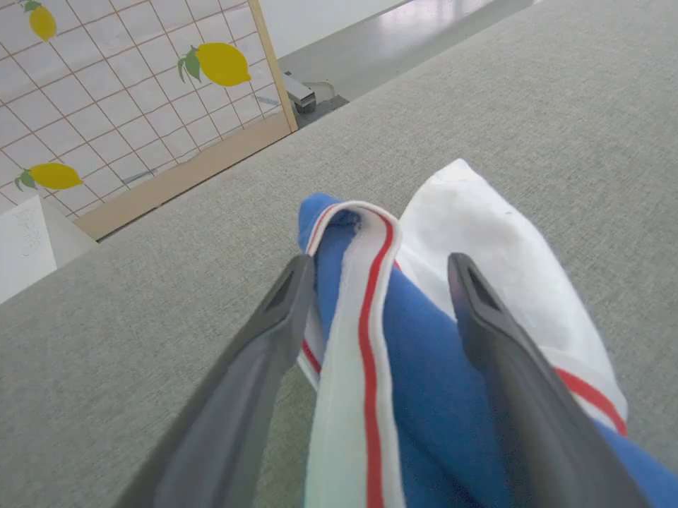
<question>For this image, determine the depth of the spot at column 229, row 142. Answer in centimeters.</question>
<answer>about 71.2 cm</answer>
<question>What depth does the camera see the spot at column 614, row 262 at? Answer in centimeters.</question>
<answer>about 13.5 cm</answer>
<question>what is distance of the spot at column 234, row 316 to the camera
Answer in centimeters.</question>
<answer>about 15.3 cm</answer>
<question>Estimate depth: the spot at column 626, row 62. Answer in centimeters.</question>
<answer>about 21.7 cm</answer>
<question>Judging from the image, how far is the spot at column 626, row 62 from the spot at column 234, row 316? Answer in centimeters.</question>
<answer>about 30.4 cm</answer>
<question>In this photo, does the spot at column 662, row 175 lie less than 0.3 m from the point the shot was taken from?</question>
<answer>yes</answer>
